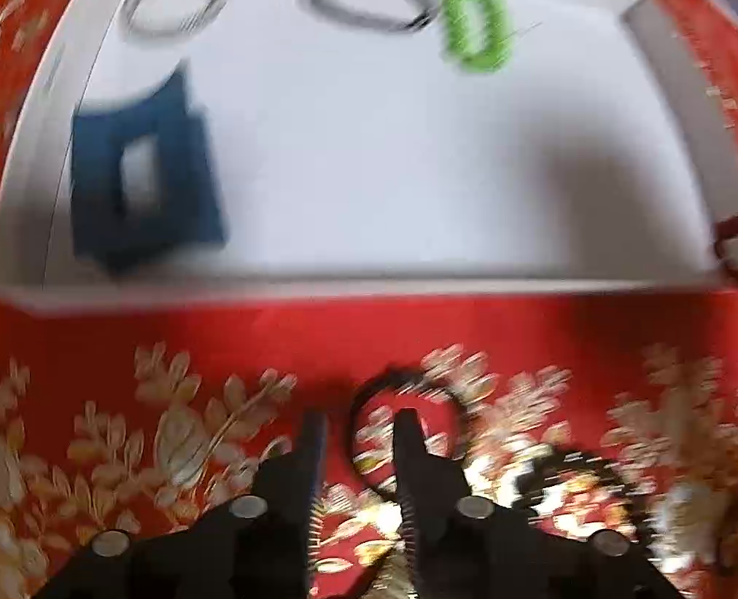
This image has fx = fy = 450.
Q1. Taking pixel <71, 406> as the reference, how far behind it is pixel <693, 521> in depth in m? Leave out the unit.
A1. 0.022

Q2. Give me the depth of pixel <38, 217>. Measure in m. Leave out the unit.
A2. 0.136

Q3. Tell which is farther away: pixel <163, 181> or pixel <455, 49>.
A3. pixel <455, 49>

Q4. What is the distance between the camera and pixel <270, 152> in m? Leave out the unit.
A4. 0.165

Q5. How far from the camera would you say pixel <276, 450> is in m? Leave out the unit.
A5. 0.140

